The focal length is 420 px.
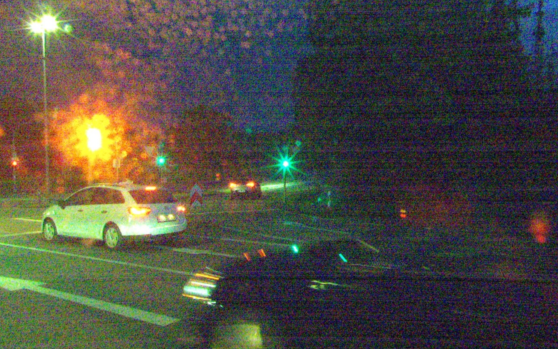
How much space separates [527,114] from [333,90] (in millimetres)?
9376

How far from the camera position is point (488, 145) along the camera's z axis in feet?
53.2

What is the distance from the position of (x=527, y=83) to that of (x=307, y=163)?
2349cm

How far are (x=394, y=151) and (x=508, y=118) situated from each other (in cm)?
613

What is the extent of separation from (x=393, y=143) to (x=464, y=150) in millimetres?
3795

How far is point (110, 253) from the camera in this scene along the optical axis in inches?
354

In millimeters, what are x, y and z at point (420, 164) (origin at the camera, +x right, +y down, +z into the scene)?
(6509, -425, 18951)

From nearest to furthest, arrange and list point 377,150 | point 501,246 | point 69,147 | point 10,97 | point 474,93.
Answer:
1. point 501,246
2. point 474,93
3. point 377,150
4. point 69,147
5. point 10,97

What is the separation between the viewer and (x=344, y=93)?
24.7 m

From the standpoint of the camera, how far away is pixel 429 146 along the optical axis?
60.3 feet

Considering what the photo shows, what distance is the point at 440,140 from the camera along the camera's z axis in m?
17.8

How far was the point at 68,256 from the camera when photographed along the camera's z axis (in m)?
8.68

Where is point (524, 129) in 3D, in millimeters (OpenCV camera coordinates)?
(10098, -1757, 16826)

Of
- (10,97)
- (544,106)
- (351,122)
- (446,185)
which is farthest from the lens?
(10,97)

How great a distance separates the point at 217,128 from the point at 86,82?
49.2 meters

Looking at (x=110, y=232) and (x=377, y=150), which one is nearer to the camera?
(x=110, y=232)

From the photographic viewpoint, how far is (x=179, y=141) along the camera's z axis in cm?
6928

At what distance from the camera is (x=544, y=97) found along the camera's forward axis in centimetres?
1574

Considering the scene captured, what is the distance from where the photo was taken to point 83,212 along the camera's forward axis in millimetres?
9979

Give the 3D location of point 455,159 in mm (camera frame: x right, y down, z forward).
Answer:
(7678, -606, 17932)

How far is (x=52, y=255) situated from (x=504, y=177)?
15592 mm

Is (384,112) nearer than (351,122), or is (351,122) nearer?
(384,112)

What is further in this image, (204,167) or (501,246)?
(204,167)
